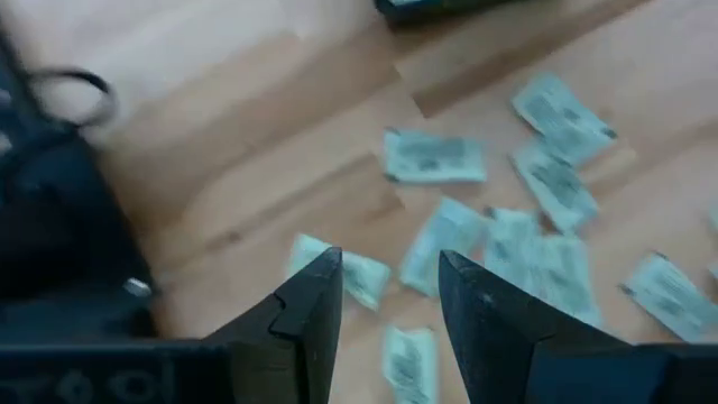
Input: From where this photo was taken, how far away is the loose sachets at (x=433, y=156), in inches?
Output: ~9.4 inches
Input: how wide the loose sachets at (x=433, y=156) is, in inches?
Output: ~1.2 inches
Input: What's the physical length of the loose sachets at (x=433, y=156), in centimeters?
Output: ~6.6 centimeters
